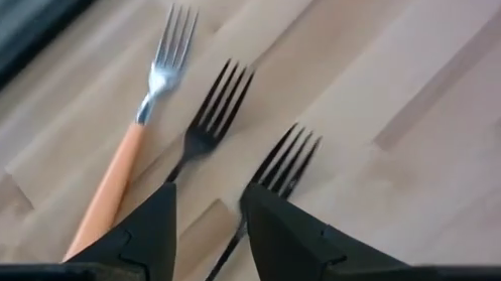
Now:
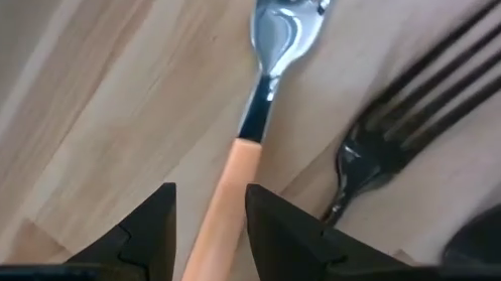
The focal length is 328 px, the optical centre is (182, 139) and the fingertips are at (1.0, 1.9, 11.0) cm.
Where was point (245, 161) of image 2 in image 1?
[135, 135]
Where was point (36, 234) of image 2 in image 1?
[10, 183]
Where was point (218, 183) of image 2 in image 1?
[118, 147]
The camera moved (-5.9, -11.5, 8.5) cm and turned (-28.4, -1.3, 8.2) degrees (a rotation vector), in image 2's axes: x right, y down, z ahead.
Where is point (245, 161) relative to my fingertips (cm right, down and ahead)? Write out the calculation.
In image 1: (135, 135)
Lens distortion: small
With the camera's turn undone = (135, 135) rotated by (28.4, 1.3, -8.2) degrees = (124, -35)
Disparity in y = -35 − 161 = -196 px
Pixels from centre = -35 − 139 = -174 px
Depth = (focal length × move down − pixels from centre × move ahead) / disparity = (328 × (-11.5) − (-174) × 8.5) / (-196) = (-3772 − (-1479)) / (-196) = -2293 / (-196) = 11.7 cm
Right of the camera = (x − centre x) × depth / focal length = (245 − 182) × 11.7 / 328 = 2.2 cm
Down from the camera = (y − centre y) × depth / focal length = (161 − 139) × 11.7 / 328 = 0.8 cm
Offset = (right, down, depth) − fingertips = (2.2, 0.8, 11.7) − (1.0, 1.9, 11.0) = (1.2, -1.1, 0.7) cm
Between the fingers? maybe
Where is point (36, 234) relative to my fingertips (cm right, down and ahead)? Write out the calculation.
In image 1: (10, 183)
Lens distortion: small
With the camera's turn undone = (10, 183) rotated by (28.4, 1.3, -8.2) degrees = (9, 41)
Disparity in y = 41 − 234 = -193 px
Pixels from centre = 41 − 139 = -98 px
Depth = (focal length × move down − pixels from centre × move ahead) / disparity = (328 × (-11.5) − (-98) × 8.5) / (-193) = (-3772 − (-833)) / (-193) = -2939 / (-193) = 15.2 cm
Right of the camera = (x − centre x) × depth / focal length = (36 − 182) × 15.2 / 328 = -6.8 cm
Down from the camera = (y − centre y) × depth / focal length = (234 − 139) × 15.2 / 328 = 4.4 cm
Offset = (right, down, depth) − fingertips = (-6.8, 4.4, 15.2) − (1.0, 1.9, 11.0) = (-7.8, 2.5, 4.2) cm
Between the fingers? no
